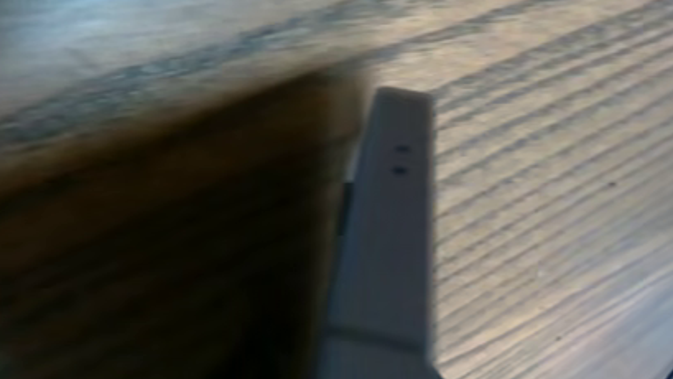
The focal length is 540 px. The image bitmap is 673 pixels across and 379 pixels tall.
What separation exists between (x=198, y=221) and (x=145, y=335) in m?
0.02

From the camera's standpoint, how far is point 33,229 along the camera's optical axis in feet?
0.21

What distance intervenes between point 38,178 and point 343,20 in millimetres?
44

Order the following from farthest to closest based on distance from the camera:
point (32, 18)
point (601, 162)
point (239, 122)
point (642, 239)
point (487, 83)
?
point (642, 239)
point (601, 162)
point (487, 83)
point (239, 122)
point (32, 18)

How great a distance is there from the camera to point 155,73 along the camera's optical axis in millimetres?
63

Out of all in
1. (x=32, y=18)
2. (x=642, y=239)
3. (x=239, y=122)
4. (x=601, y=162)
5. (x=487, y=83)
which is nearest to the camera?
(x=32, y=18)

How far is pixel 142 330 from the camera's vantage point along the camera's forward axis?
0.08 metres

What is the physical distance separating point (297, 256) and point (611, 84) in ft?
0.28

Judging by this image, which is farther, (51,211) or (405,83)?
(405,83)

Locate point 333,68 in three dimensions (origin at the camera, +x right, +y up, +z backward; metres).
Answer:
(-0.001, 0.018, -0.077)

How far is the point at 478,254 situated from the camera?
13.0 centimetres

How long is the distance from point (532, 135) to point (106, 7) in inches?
3.59

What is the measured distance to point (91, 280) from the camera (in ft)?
0.24

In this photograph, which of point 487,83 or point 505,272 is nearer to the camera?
point 487,83

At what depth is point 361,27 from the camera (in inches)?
3.00

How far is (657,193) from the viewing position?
0.18 m

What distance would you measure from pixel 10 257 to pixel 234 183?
0.097ft

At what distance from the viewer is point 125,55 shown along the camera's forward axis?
0.196ft

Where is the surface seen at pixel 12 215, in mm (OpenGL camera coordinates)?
(-38, -3, -61)

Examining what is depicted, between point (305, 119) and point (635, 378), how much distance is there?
31.5cm

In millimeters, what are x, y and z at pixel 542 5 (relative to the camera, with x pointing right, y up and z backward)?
(38, 34, -97)

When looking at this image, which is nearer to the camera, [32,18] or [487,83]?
[32,18]

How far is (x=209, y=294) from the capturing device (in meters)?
0.09
